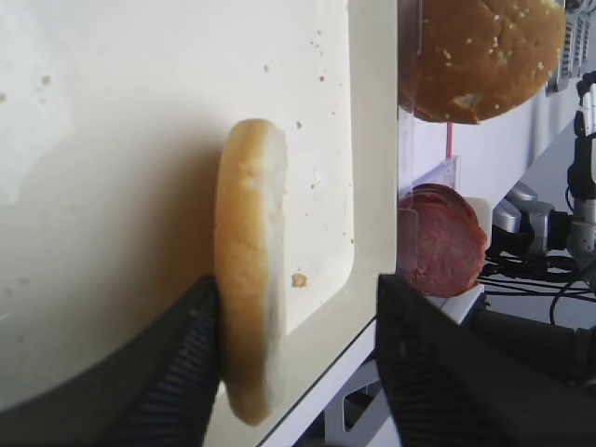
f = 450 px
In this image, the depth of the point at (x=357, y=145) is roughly 25.7 cm.
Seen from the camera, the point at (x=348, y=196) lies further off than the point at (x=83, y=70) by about 13.8 cm.
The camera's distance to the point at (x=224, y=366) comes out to 11.6 cm.
